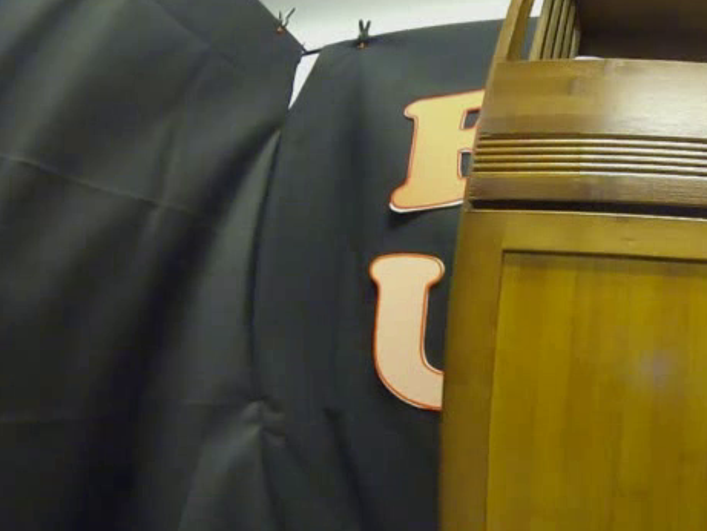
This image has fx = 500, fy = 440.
For this image, determine the depth of the surface at (557,458). 11.4 inches.
The surface at (413,408) and the wooden shoe cabinet located at (697,175): which is further from the camera? The surface at (413,408).
Tell me the distance from the viewpoint to the surface at (525,220). 13.1 inches.
In three-dimensional space, how far apart are the surface at (462,364) and the wooden shoe cabinet located at (697,175)? 9.1 inches.
What's the camera depth reading for the surface at (697,416)? 9.7 inches.
the depth at the surface at (612,240)? 11.7 inches.
